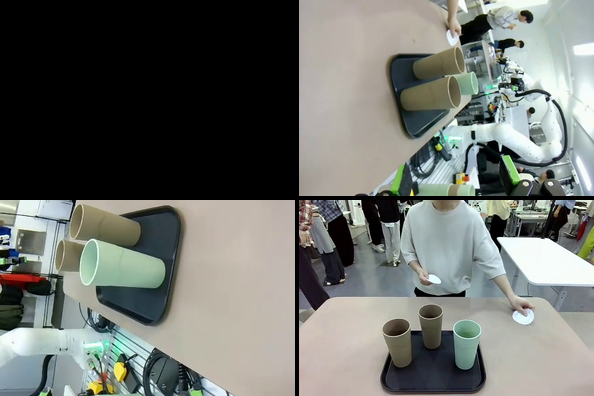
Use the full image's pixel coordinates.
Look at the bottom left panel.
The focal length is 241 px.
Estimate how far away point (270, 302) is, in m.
0.284
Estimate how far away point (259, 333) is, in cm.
29.9
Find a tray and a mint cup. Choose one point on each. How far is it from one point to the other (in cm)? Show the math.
Tray: pixel (168, 235), depth ≈ 46.8 cm
Mint cup: pixel (123, 264), depth ≈ 42.2 cm
Gap across the image ≈ 12.7 cm
Depth gap = 46.8 - 42.2 = 4.6 cm
Total distance = √(gap across the image² + depth gap²) = √(12.7² + 4.6²) = 13.5 cm
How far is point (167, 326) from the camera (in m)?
0.479
